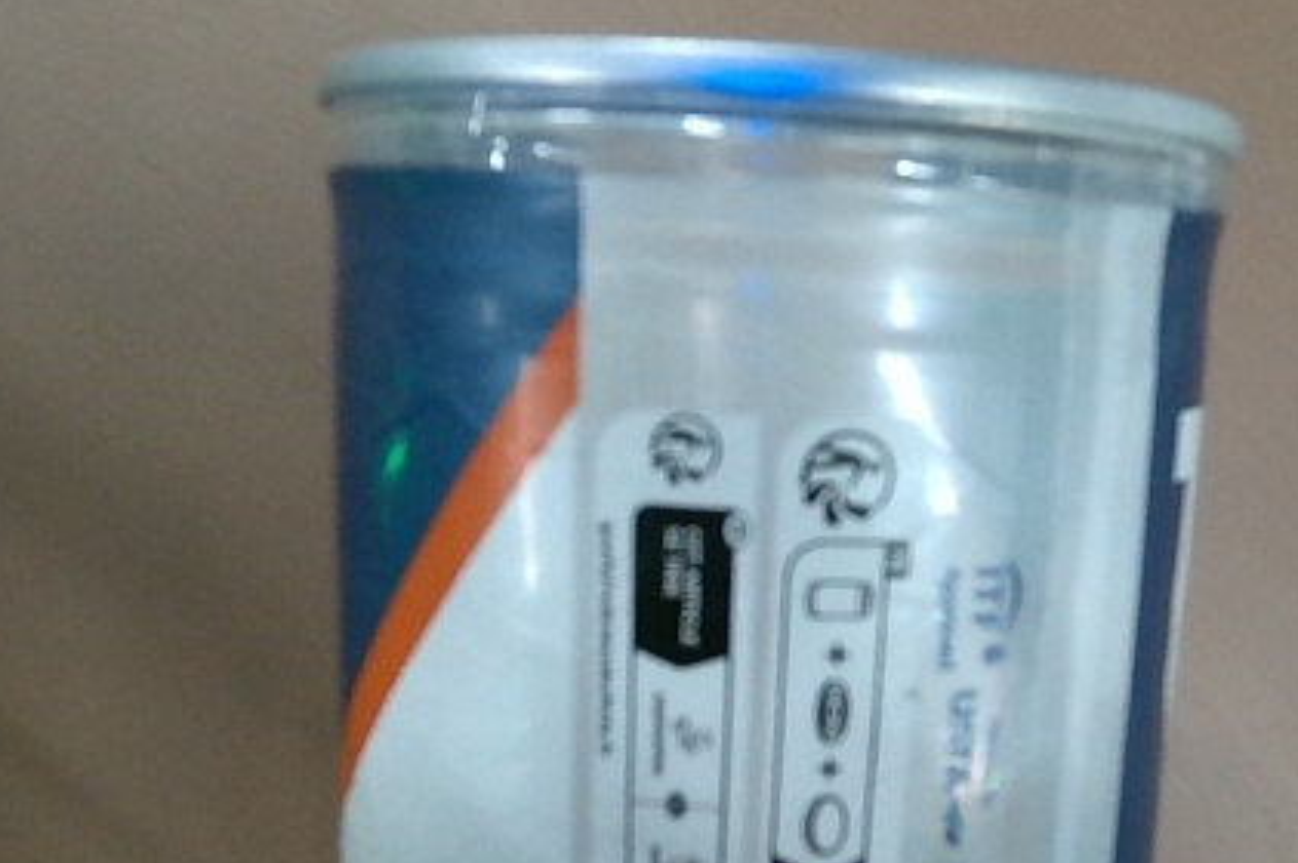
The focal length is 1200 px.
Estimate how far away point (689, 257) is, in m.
0.089
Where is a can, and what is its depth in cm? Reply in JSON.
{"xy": [772, 368], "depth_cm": 9.0}
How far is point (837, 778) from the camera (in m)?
0.094
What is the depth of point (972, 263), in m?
0.092
